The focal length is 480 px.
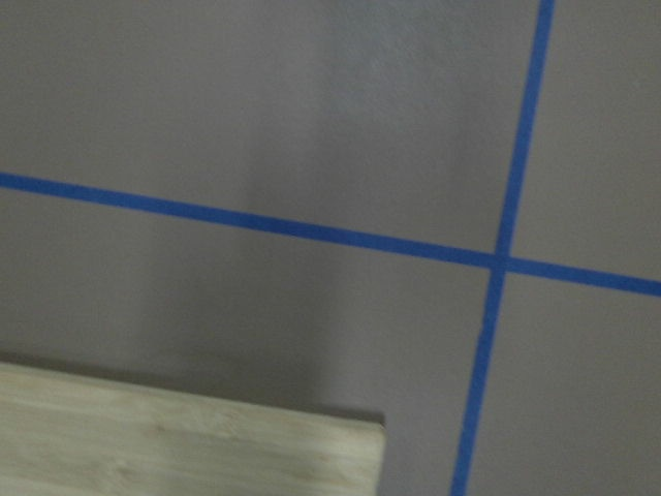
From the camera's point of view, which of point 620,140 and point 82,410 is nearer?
point 82,410

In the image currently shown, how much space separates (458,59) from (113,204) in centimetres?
25.2

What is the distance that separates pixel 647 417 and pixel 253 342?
26.2cm

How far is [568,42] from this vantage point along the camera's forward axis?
324 millimetres

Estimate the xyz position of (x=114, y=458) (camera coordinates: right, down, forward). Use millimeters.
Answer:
(-135, 131, 295)

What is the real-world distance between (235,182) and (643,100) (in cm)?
28.1

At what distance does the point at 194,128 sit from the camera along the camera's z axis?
323 millimetres

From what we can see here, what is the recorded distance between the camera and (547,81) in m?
0.322

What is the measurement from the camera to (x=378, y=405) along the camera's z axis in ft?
1.025

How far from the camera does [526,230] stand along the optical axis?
0.317 meters

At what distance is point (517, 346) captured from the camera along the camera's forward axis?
0.314 m

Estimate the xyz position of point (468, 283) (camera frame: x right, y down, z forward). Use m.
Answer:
(0.090, 0.025, 0.316)

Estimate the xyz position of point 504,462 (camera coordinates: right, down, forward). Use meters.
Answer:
(0.112, 0.140, 0.310)

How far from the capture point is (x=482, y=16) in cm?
32.5

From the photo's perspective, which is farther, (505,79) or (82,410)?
(505,79)

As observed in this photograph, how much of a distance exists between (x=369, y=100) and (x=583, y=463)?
0.909 feet

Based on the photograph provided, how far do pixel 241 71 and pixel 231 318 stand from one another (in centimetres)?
16.7

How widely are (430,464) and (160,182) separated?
0.845 ft

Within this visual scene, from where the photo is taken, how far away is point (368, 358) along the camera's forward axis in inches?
12.37

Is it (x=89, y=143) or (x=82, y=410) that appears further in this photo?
(x=89, y=143)

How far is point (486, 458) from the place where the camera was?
0.310 meters
